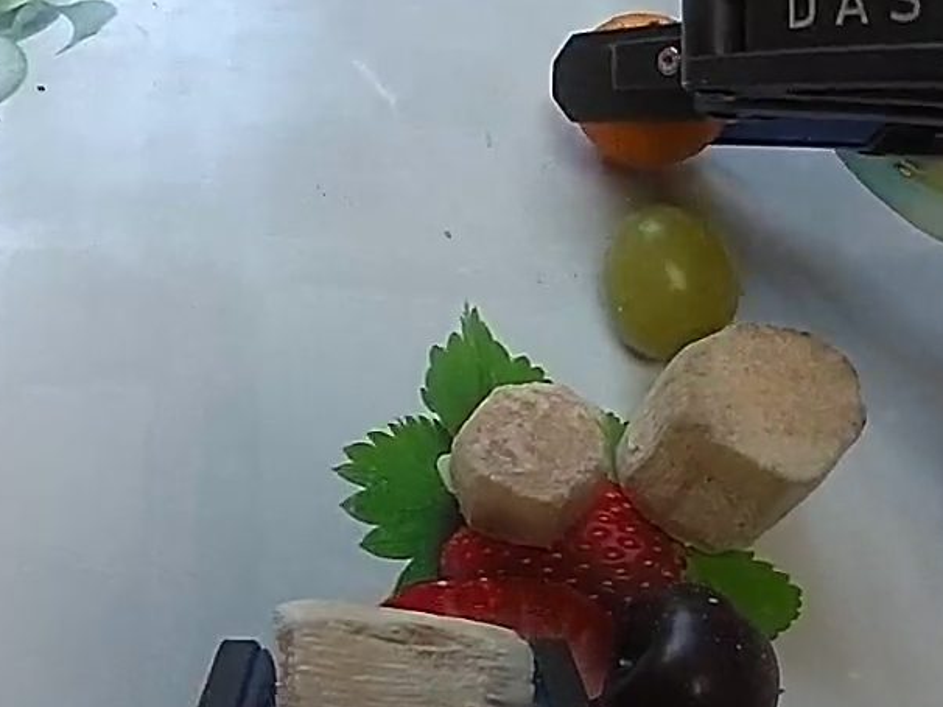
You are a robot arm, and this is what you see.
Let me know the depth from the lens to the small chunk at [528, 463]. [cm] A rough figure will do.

14 centimeters

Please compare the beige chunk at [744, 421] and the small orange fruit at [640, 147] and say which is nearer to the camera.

the beige chunk

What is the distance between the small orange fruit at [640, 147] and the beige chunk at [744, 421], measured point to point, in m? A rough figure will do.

0.08 meters

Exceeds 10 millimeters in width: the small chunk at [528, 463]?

yes

